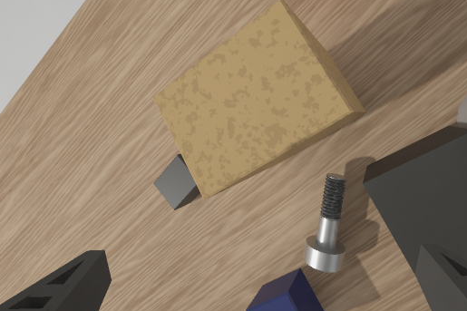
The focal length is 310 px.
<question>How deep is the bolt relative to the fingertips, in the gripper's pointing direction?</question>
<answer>73 millimetres</answer>
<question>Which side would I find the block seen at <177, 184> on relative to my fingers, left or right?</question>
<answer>Left</answer>
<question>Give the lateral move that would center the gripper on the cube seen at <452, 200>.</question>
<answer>76 millimetres right</answer>
